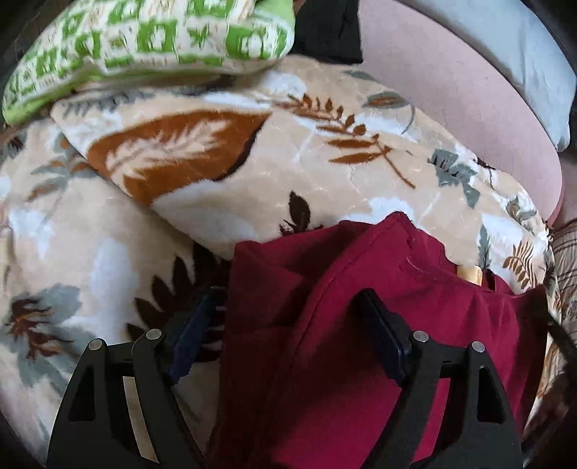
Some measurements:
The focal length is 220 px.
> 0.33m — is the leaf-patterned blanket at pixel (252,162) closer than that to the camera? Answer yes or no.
Yes.
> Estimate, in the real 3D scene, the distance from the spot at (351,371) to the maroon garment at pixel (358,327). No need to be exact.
Approx. 0.02m.
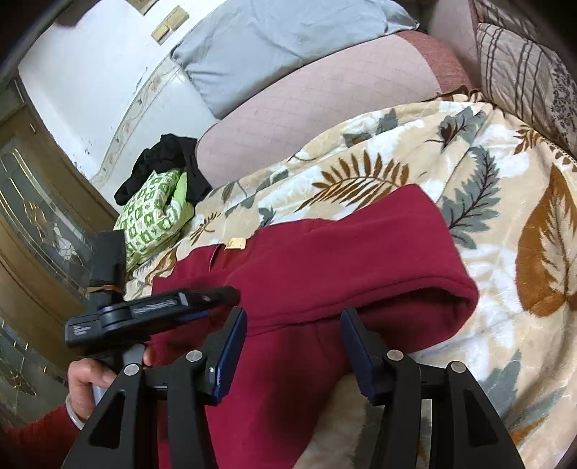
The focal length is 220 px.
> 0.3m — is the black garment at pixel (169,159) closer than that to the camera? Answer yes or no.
No.
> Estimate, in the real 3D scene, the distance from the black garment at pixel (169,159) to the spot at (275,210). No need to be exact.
Approx. 0.47m.
